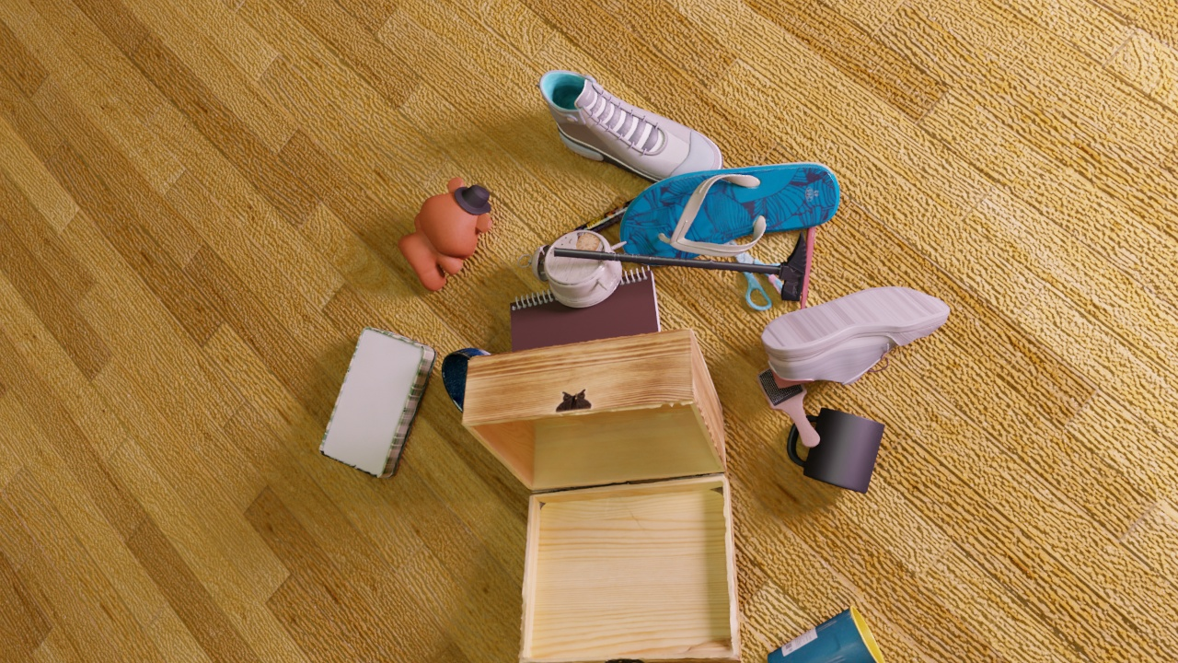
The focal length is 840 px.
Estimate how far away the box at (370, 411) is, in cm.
124.0
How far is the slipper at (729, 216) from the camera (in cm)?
110.3
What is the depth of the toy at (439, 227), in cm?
122.2
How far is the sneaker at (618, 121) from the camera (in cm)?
112.9
